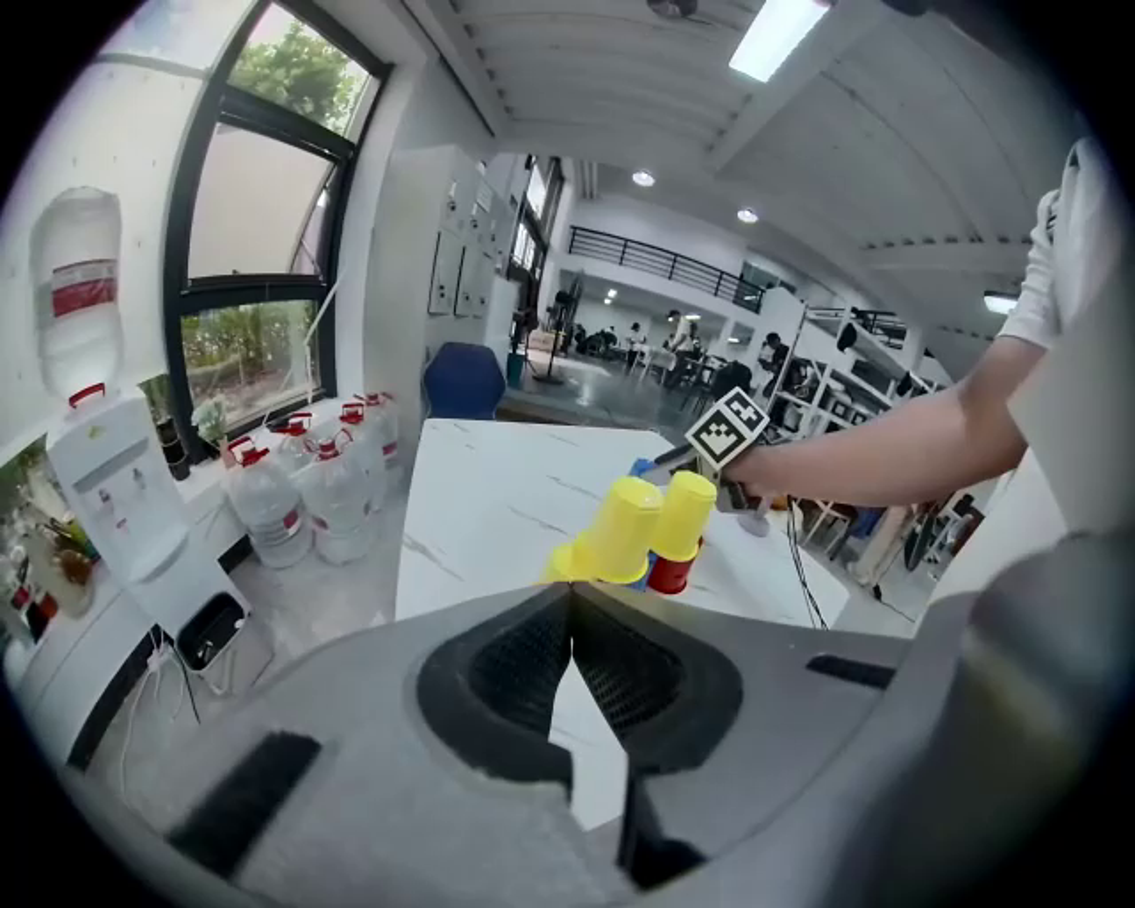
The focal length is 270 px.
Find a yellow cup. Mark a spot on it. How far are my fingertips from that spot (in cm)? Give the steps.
Where the fingertips would meet: pixel (585, 575), depth ≈ 11.0 cm
Yellow cup: pixel (612, 550), depth ≈ 21.4 cm
Forward = object depth - fingertip depth = 21.4 - 11.0 = 10.4 cm
Right of the fingertips ≈ 3.0 cm
Down from the fingertips ≈ 2.9 cm
Distance = √(forward² + right² + down²) = √(10.4² + 3.0² + 2.9²) = 11.2 cm
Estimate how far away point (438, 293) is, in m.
1.23
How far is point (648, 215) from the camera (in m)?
4.01
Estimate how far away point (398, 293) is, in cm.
114.6
